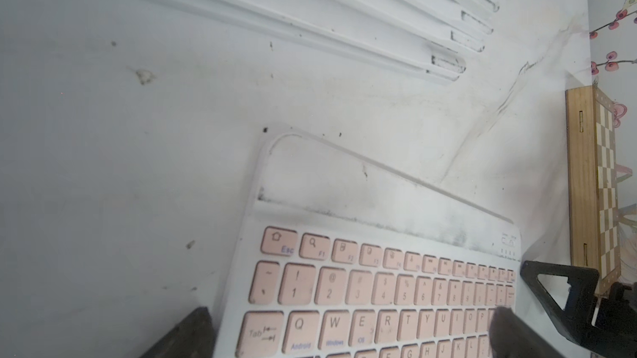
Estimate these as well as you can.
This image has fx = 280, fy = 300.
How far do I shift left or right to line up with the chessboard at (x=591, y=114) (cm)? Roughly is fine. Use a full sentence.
The lateral move that lines the hand up with the chessboard at (x=591, y=114) is 30 cm to the right.
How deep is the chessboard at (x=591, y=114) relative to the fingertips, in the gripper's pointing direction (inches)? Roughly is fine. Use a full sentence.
Along the gripper's pointing direction, the chessboard at (x=591, y=114) lies ahead of the fingertips by 11 in.
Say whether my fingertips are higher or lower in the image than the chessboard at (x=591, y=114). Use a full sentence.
In the image, the fingertips appear lower than the chessboard at (x=591, y=114).
